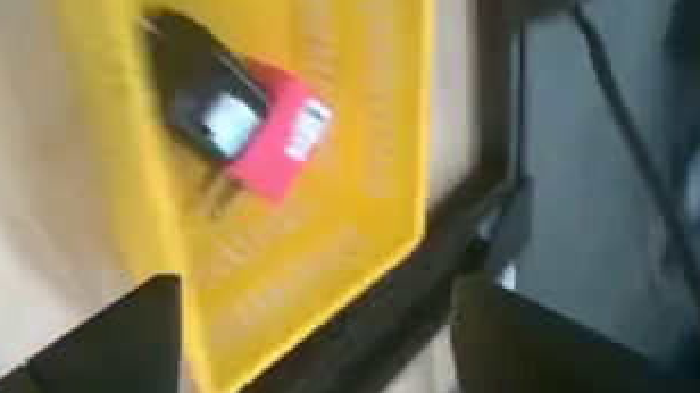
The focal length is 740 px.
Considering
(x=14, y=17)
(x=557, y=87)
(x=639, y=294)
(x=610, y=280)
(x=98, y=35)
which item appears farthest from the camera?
(x=639, y=294)

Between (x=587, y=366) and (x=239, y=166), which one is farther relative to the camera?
(x=239, y=166)

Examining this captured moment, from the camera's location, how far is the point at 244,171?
0.792 ft

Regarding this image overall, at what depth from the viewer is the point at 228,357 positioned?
25.0 centimetres

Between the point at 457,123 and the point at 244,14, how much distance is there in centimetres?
18.8

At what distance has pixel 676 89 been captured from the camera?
12.361 ft

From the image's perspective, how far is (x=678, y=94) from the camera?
3.815 m

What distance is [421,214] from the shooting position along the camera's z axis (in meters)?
0.295

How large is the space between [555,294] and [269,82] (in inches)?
144.04

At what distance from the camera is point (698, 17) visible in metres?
3.289

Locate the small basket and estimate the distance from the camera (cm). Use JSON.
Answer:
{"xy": [305, 103], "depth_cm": 24.6}

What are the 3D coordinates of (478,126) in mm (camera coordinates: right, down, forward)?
(71, -40, 429)

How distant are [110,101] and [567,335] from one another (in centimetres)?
13.6

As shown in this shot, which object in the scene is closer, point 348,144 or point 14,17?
point 14,17

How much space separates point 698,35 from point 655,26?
22.9 cm

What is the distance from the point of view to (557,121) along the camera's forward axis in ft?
9.395

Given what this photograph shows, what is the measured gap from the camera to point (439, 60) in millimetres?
367

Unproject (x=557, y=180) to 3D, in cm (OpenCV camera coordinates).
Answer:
(82.3, -6.7, 311.5)
